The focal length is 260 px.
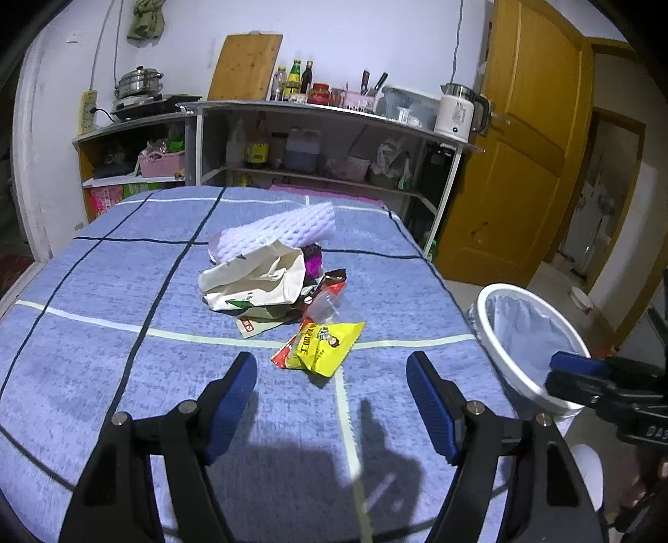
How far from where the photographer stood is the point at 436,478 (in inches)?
4.94

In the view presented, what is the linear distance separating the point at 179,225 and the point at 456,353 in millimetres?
398

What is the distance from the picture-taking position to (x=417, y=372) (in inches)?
3.96

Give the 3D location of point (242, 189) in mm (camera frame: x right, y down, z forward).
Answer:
(-176, -195, 469)

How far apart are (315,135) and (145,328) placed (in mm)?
1135

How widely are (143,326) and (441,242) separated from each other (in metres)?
1.266

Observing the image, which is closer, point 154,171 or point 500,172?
point 154,171

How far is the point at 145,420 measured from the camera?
0.208 feet

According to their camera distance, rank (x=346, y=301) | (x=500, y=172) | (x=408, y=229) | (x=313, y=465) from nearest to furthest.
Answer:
(x=313, y=465)
(x=346, y=301)
(x=500, y=172)
(x=408, y=229)

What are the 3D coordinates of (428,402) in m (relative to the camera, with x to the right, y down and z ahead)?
(0.037, 0.044, 0.086)

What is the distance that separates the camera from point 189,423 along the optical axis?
0.207 feet

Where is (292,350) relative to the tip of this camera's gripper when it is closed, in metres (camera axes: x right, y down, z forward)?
(-0.028, 0.013, 0.060)

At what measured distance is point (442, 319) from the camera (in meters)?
0.257

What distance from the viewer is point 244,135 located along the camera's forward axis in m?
1.004

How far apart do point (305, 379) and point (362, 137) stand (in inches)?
51.89

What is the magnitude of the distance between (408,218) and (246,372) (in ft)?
4.646

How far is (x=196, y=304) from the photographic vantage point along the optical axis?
219 mm

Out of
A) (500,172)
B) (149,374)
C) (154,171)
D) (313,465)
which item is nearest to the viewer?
(313,465)

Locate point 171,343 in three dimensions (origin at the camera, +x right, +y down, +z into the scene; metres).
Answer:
(-0.131, 0.046, 0.179)

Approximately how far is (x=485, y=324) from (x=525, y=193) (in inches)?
48.85

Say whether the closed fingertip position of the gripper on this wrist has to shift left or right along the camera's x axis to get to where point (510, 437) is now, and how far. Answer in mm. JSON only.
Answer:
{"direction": "right", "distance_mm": 59}

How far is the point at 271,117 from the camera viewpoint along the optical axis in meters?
1.006

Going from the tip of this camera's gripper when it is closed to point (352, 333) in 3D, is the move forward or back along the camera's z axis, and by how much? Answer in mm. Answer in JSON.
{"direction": "forward", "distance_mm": 55}

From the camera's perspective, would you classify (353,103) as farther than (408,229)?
No

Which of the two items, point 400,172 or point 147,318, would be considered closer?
point 147,318

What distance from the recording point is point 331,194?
1140mm

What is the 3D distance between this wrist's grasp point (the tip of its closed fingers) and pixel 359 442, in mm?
72
